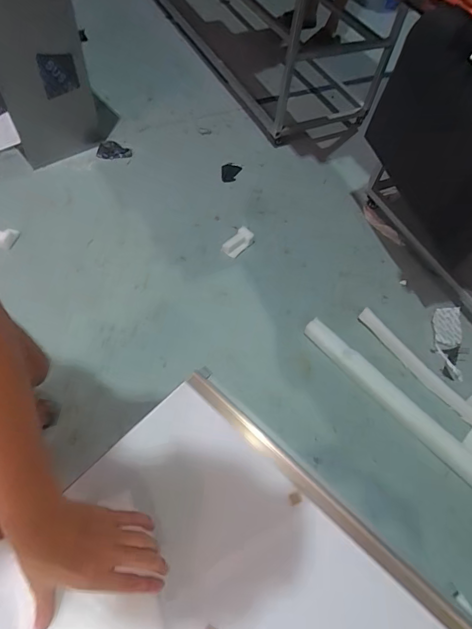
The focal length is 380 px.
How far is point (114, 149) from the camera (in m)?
1.68
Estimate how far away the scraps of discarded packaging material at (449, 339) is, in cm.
133.4
